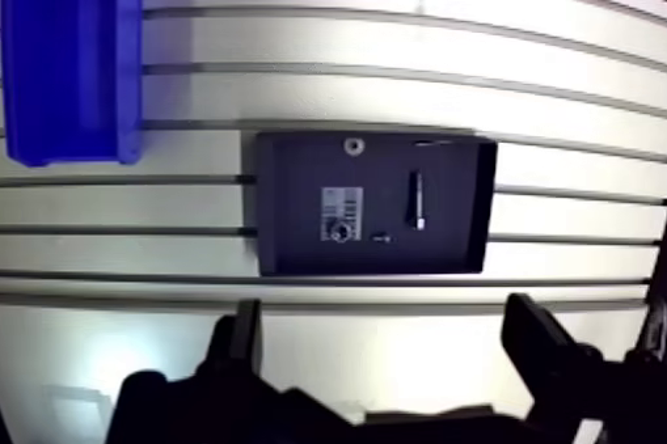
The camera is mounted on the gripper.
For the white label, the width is 3.7 cm.
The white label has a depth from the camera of 44.9 cm.
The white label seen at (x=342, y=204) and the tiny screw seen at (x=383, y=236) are 4.8 cm apart.
